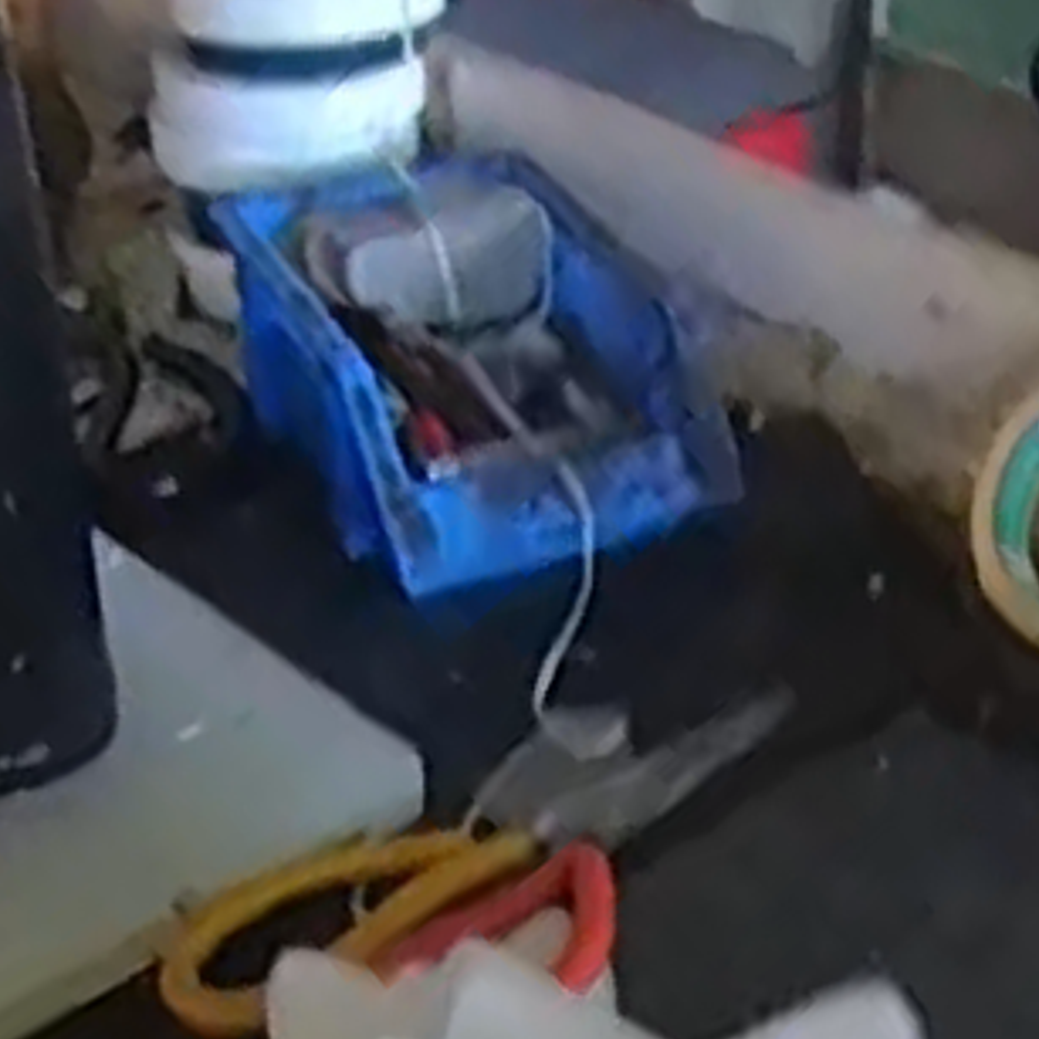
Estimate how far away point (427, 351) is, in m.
0.700
